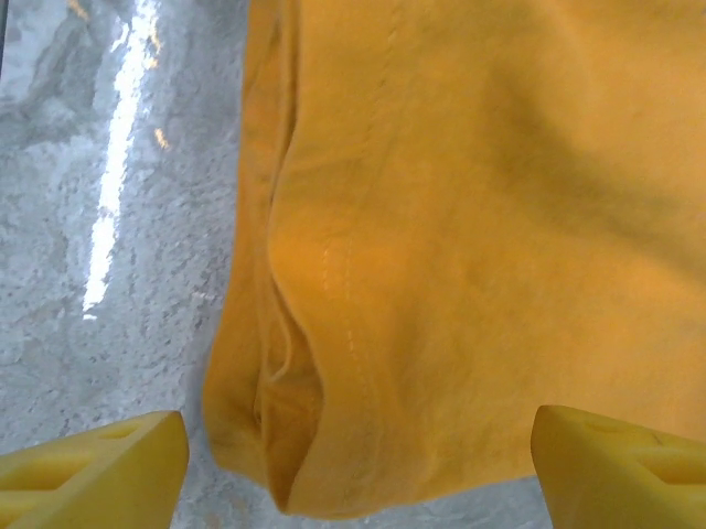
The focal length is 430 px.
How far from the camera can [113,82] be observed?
4.41 inches

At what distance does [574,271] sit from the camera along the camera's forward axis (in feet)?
0.442

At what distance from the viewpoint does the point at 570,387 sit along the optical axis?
0.137 m

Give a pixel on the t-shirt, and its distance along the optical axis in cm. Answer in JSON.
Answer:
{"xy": [474, 220], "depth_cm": 12.8}

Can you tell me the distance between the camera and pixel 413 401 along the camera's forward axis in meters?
0.128

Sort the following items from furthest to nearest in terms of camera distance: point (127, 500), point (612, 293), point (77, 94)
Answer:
point (612, 293) → point (77, 94) → point (127, 500)

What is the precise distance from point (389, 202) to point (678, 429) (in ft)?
0.434

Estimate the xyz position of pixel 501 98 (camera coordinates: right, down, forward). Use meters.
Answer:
(0.041, -0.047, 0.120)

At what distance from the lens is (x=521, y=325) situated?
0.132 meters

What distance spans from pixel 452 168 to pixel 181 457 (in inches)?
3.95

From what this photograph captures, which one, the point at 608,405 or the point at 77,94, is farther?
the point at 608,405

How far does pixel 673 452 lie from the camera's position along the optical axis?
7.1 centimetres

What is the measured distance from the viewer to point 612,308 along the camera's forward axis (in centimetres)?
13.8

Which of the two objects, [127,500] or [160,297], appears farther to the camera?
[160,297]

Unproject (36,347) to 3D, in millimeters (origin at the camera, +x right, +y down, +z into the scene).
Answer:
(-90, 24, 121)

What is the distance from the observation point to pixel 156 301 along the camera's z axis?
0.407ft

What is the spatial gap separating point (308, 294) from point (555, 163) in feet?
0.270

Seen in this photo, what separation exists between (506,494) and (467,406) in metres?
0.053
